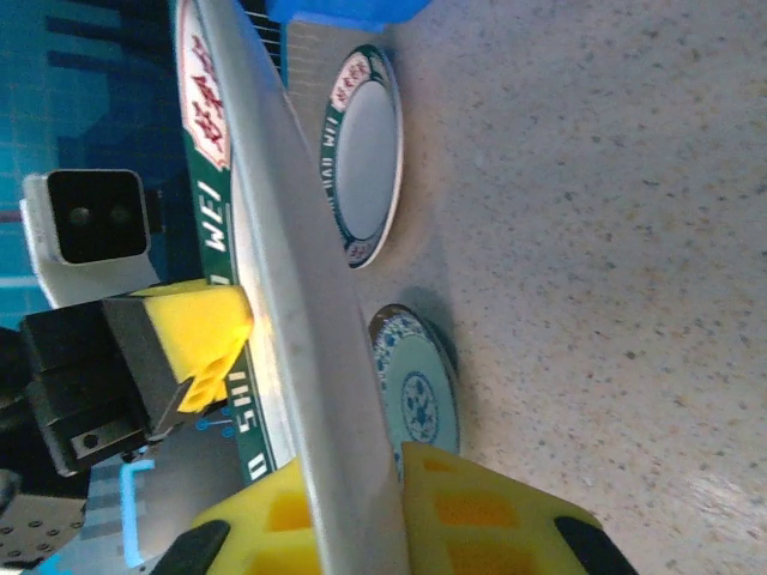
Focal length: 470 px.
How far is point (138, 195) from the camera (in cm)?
22.8
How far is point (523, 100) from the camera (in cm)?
23.4
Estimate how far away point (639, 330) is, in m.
0.18
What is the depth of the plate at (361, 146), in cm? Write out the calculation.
Actual span ≈ 17.6 cm
Edge pixels: (361, 46), (361, 266)
Span in the image = 266 - 46 = 220 px
Distance from the camera = focal length × actual span / span in the image = 470 × 17.6 / 220 = 37.6 cm
